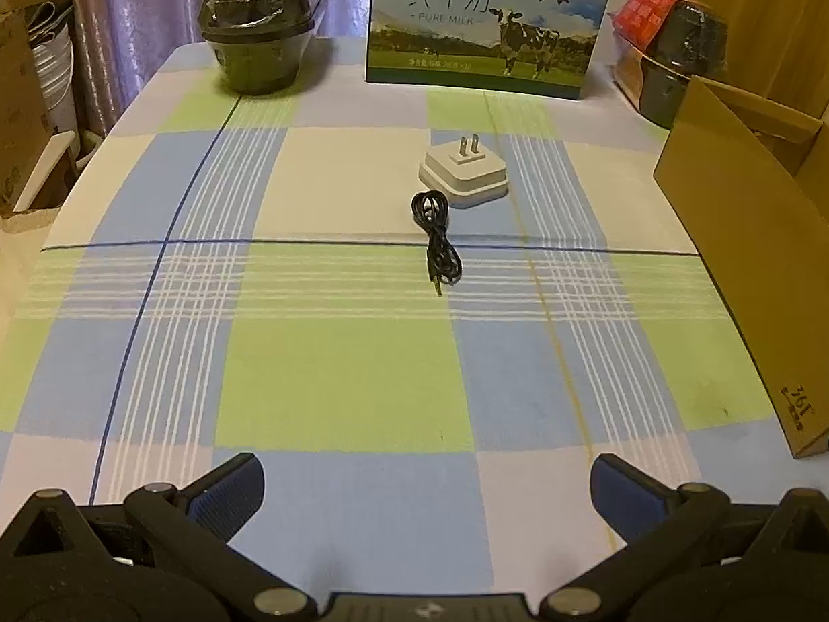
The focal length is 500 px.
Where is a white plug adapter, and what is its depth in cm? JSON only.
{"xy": [463, 175], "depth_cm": 39.1}
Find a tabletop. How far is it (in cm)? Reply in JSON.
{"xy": [337, 373], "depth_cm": 29.7}
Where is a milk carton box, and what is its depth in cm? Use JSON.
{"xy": [485, 17], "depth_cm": 47.8}
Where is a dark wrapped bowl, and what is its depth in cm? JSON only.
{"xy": [257, 23], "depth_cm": 41.3}
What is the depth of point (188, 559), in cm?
6.8
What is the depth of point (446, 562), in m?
0.233
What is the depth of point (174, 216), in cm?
36.6
